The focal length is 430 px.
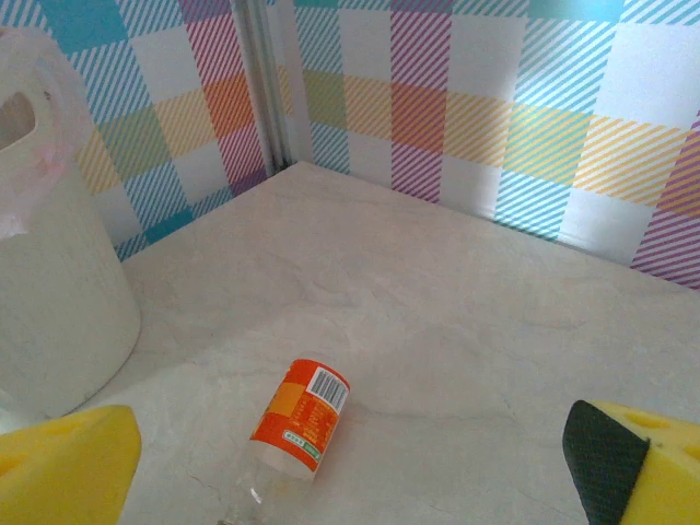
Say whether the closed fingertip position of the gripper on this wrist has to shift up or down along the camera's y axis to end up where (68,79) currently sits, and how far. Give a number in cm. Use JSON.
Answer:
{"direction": "up", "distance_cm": 19.0}

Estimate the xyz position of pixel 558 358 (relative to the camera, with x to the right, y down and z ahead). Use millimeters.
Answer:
(208, 92, 416)

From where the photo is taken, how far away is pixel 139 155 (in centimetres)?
63.4

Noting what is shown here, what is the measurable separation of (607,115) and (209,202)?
60.7 centimetres

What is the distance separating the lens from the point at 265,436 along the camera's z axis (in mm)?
316

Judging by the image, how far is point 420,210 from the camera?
2.090 feet

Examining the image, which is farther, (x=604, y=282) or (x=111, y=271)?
(x=604, y=282)

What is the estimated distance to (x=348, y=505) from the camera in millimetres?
328

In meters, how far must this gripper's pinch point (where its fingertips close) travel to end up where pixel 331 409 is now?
0.261

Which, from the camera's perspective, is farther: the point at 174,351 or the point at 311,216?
the point at 311,216

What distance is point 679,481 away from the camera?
62mm

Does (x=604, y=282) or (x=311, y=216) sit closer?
(x=604, y=282)

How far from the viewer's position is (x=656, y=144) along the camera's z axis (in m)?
0.432

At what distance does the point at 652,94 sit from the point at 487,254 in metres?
0.234

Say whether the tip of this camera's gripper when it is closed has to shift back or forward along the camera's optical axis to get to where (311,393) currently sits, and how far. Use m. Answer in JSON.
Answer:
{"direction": "forward", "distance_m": 0.245}

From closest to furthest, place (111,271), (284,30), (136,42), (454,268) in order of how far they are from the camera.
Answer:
1. (111,271)
2. (454,268)
3. (136,42)
4. (284,30)

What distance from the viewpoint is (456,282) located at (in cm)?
51.1

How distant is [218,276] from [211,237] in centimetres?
9.3

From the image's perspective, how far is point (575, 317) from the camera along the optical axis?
0.454 meters

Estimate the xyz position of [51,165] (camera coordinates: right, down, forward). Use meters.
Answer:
(-0.222, -0.075, 0.323)

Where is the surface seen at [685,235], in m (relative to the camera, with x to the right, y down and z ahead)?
(0.367, -0.030, 0.458)

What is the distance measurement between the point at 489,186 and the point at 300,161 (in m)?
0.366

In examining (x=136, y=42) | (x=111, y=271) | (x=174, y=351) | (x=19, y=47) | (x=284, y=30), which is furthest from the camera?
(x=284, y=30)

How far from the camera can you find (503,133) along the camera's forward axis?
1.742ft

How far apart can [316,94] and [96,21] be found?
0.315 metres

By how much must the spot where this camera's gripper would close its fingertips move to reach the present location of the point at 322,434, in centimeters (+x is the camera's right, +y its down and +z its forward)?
(-1.9, 9.6, 23.6)

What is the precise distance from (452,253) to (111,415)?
507 millimetres
